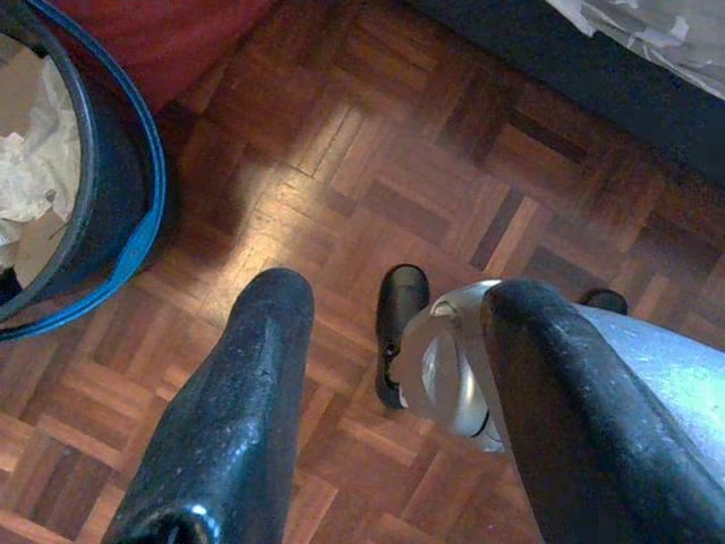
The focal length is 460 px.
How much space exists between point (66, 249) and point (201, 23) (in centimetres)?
32.1

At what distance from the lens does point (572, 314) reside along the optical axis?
0.260 ft

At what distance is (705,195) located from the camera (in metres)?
0.652

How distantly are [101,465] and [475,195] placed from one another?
0.645 m

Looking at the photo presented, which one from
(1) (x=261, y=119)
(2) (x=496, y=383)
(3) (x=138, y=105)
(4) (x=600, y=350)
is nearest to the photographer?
(4) (x=600, y=350)

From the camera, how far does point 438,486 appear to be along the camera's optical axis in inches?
26.01

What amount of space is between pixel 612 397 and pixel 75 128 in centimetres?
52.2

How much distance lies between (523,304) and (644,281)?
2.236 ft

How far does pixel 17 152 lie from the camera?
0.465 meters

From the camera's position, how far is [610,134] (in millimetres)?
639

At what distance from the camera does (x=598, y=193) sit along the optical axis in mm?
644

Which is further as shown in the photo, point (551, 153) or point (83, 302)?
point (551, 153)

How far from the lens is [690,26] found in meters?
0.388

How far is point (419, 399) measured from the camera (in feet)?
1.138

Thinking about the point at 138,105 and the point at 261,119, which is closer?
the point at 138,105

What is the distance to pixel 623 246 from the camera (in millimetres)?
651

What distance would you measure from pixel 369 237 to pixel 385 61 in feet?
0.782

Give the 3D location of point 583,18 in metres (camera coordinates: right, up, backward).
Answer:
(0.208, 0.243, -0.430)

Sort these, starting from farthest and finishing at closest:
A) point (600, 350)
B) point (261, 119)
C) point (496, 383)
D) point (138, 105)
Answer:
point (261, 119), point (138, 105), point (496, 383), point (600, 350)

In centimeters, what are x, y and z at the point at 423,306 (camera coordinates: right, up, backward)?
(7.7, -4.2, -60.3)

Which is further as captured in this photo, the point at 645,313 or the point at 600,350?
the point at 645,313

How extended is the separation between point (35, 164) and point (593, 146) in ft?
2.238

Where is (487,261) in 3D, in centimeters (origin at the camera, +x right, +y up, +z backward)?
(17.3, 1.9, -64.4)
